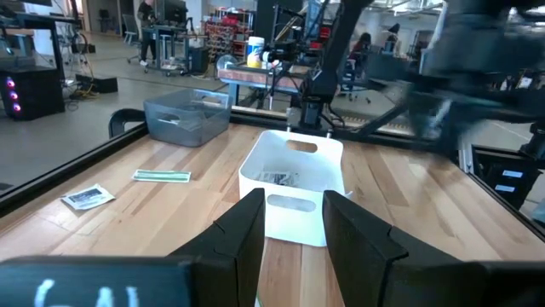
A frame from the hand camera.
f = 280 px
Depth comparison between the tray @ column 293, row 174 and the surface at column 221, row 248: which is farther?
The tray @ column 293, row 174.
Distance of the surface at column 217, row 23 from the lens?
419 cm.
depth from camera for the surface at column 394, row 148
73 cm.
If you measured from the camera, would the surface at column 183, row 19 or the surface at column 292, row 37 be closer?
The surface at column 292, row 37.
